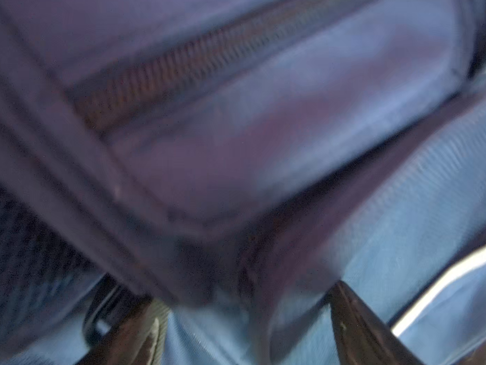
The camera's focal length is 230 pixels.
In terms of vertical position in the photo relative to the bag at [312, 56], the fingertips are further down.
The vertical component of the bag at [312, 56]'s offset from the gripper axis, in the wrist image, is 0.083 m up.
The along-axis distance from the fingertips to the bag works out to 0.011 m.
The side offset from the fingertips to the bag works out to 0.019 m to the right.
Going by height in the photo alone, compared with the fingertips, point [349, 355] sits lower.
